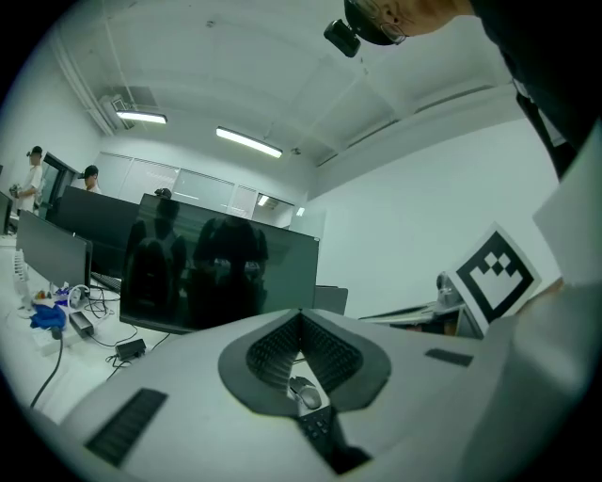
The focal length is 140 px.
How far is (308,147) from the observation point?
283.7 centimetres

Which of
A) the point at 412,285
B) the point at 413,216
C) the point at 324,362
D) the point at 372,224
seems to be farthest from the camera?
the point at 372,224

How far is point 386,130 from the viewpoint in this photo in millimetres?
1702

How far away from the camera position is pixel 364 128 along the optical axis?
203.1 cm

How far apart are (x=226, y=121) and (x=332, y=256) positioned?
332.9 centimetres

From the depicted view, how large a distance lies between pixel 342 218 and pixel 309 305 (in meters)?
1.789

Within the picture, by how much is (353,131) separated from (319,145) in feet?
2.642

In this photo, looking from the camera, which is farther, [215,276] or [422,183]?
[422,183]

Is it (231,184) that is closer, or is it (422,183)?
(422,183)

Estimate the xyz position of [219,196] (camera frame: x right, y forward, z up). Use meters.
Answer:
(-1.522, 2.380, 0.830)

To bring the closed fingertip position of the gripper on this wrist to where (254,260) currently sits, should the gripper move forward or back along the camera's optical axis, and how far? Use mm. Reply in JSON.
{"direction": "forward", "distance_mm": 309}

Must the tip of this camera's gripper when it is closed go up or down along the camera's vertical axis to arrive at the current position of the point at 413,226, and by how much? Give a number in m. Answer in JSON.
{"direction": "up", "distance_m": 0.194}

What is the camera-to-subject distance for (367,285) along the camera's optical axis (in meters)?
1.489

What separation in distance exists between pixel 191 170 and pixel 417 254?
356.7 centimetres

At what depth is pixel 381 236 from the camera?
4.866 feet

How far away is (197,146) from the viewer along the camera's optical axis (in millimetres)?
2086

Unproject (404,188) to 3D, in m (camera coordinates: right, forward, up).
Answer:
(1.156, 1.325, 0.579)

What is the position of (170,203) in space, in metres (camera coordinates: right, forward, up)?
(-0.365, 0.308, 0.103)

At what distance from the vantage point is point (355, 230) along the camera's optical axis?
1843mm

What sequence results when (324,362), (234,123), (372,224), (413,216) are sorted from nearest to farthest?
1. (324,362)
2. (413,216)
3. (372,224)
4. (234,123)

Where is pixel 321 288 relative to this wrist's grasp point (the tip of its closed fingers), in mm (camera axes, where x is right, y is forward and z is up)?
(89, 551, -178)

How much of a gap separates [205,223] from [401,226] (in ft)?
5.336

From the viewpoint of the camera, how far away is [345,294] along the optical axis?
734 mm

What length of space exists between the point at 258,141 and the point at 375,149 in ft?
6.140

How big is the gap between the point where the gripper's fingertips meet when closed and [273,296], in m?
0.361

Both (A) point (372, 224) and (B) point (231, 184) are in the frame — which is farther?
(B) point (231, 184)

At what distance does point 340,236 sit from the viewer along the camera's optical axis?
203.8 cm
